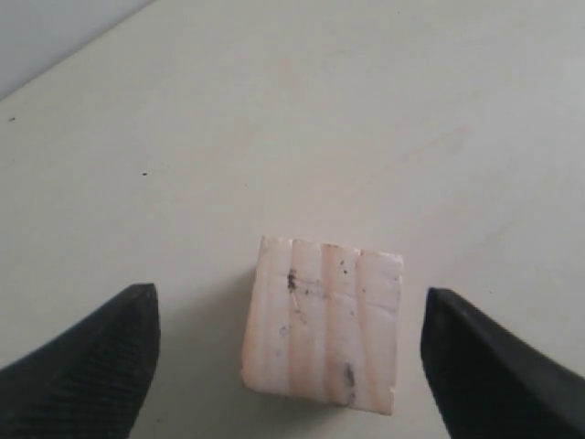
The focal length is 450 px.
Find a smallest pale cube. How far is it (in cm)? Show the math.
Pixel: (320, 340)
Endpoints: (314, 399), (338, 246)
Size in the image = sqrt((338 - 314)^2 + (399 - 246)^2) = 155 px
True size ≈ 4.8 cm
Depth = focal length * true size / size in the image = 450 * 4.8 / 155 = 13.9 cm
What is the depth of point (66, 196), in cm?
21.4
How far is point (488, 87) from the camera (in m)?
0.219
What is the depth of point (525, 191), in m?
0.204
